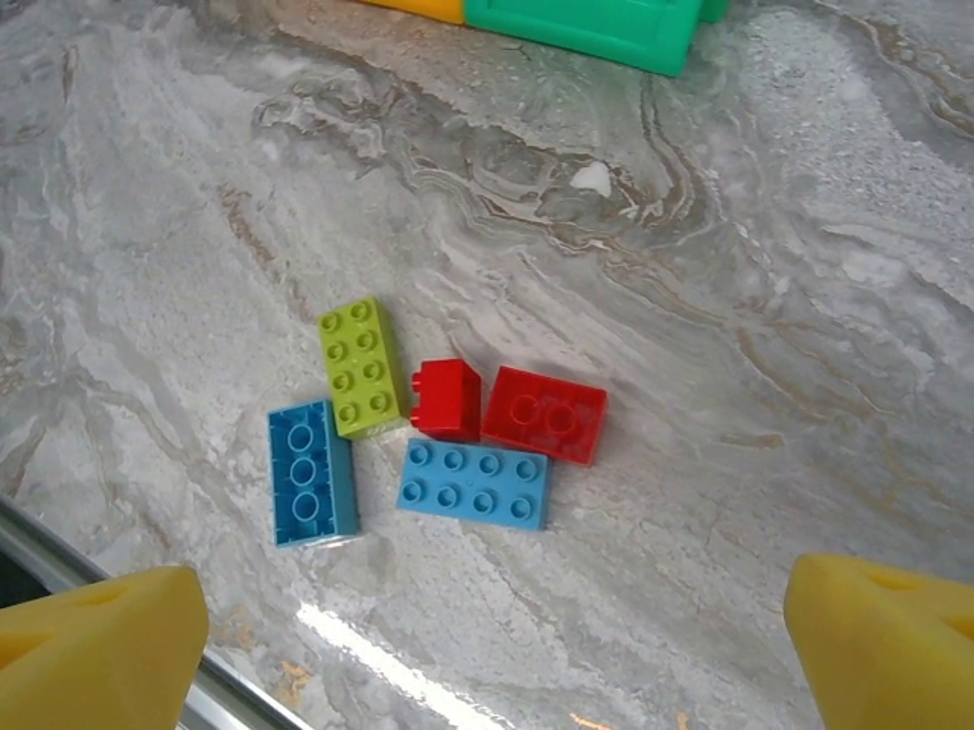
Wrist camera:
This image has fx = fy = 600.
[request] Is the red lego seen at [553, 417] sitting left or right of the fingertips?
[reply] right
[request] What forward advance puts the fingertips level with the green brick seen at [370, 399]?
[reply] 17.3 cm
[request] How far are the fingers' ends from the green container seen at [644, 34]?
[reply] 27.1 cm
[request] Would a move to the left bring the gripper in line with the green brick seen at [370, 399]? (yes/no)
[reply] yes
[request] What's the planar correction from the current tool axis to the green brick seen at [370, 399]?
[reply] left 5.5 cm, down 6.0 cm
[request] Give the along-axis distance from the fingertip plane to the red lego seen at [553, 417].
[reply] 14.8 cm
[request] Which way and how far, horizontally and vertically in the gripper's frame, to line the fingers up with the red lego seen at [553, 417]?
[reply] right 2.7 cm, down 5.5 cm
